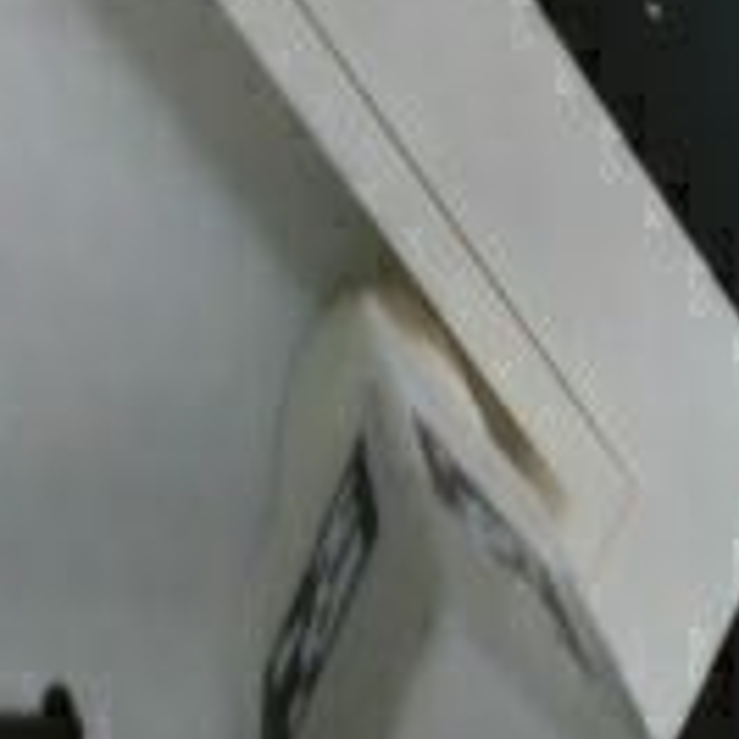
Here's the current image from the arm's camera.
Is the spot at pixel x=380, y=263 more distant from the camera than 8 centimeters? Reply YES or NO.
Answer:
YES
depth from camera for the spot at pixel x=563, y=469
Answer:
Close to 12.8 centimeters.
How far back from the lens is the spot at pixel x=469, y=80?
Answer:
The camera is 11.9 centimeters from the spot at pixel x=469, y=80.
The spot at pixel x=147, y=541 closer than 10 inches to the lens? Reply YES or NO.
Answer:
YES
